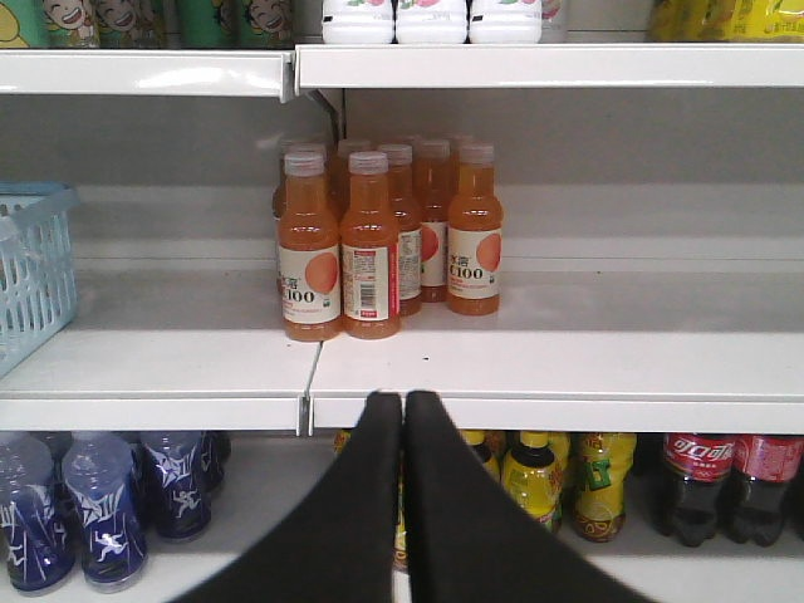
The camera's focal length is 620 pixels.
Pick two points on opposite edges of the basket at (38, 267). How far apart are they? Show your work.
True size ≈ 18.6 cm
Opposite edges: (38, 182), (38, 346)
Size in the image = 346 - 182 = 164 px
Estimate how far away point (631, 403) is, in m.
0.561
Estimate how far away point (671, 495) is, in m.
0.783
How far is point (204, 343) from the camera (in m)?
0.666
